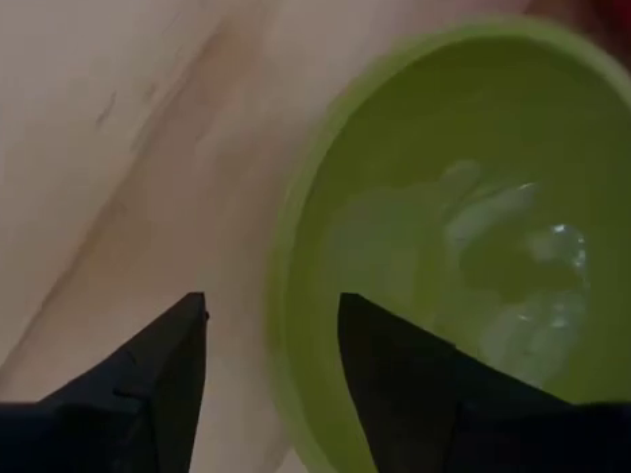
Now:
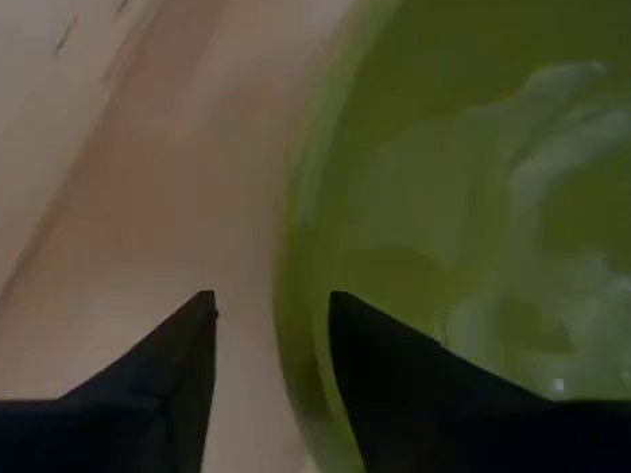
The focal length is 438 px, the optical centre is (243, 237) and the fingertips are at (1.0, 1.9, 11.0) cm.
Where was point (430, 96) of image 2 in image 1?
[381, 171]
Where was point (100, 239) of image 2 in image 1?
[121, 269]
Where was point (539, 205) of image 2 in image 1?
[463, 254]
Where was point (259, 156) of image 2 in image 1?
[251, 206]
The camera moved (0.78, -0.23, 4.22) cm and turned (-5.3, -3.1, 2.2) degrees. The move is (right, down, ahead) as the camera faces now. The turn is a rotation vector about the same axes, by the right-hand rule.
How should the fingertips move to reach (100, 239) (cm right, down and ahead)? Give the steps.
Same point in image 1: (121, 269)
Lens distortion: small
Without the rotation = (121, 269) rotated by (5.3, 3.1, -2.2) degrees = (147, 232)
Shift in x = 147 - 100 = 47 px
Pixels from centre = 147 - 243 = -96 px
Depth = (focal length * move right - pixels from centre * move ahead) / shift = (438 * 0.78 - (-96) * 4.22) / 47 = (341.64 - (-405.12)) / 47 = 746.76 / 47 = 15.9 cm
Right of the camera = (x - centre x) * depth / focal length = (100 - 243) * 15.9 / 438 = -5.2 cm
Down from the camera = (y - centre y) * depth / focal length = (239 - 237) * 15.9 / 438 = 0.1 cm
From the fingertips = (right, down, depth) - fingertips = (-5.2, 0.1, 15.9) - (1.0, 1.9, 11.0) = (-6.2, -1.8, 4.9) cm
Between the fingers? no
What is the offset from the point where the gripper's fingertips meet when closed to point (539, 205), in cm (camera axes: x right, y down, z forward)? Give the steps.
Same point in image 1: (463, 254)
Lens distortion: small
Without the rotation = (463, 254) rotated by (5.3, 3.1, -2.2) degrees = (494, 204)
Shift in x = 494 - 539 = -45 px
Pixels from centre = 494 - 243 = 251 px
Depth = (focal length * move right - pixels from centre * move ahead) / shift = (438 * 0.78 - 251 * 4.22) / (-45) = (341.64 - 1059.22) / (-45) = -717.58 / (-45) = 15.9 cm
Right of the camera ≈ 10.9 cm
Down from the camera ≈ -1.2 cm
From the fingertips = (right, down, depth) - fingertips = (10.9, -1.2, 15.9) - (1.0, 1.9, 11.0) = (9.9, -3.1, 4.9) cm
Between the fingers? no
